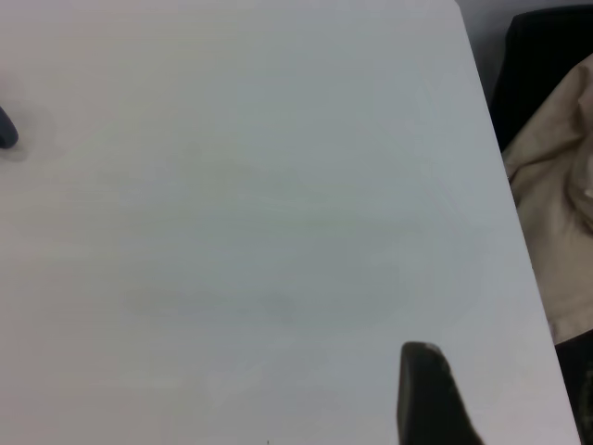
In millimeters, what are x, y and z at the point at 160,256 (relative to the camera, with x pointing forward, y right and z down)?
(519, -120, 27)

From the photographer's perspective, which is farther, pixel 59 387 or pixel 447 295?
pixel 447 295

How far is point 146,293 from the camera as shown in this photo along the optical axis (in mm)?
500

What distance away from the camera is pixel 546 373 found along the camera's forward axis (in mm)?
492

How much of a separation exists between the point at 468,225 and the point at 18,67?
1.659ft

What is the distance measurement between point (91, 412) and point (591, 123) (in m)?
0.65

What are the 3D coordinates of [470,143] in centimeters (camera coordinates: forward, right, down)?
(61.4, 19.4, -9.1)

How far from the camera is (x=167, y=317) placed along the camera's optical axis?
491mm

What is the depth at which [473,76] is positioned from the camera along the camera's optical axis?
0.67 meters

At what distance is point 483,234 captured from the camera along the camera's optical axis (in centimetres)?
55.8

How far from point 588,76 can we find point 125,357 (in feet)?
2.07

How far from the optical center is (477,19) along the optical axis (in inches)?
31.77

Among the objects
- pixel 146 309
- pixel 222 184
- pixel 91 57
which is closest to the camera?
pixel 146 309

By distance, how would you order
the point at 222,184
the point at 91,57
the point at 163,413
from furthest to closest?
the point at 91,57
the point at 222,184
the point at 163,413

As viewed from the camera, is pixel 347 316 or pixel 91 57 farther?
pixel 91 57

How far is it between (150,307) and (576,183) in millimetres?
527

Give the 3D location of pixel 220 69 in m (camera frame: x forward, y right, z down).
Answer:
(0.640, -0.080, -0.178)

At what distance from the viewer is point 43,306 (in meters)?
0.49

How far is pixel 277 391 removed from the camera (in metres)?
0.47

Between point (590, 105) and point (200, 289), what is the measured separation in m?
0.54

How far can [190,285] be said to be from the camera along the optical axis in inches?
19.97

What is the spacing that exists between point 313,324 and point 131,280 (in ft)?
0.55

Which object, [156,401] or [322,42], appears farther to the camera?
[322,42]
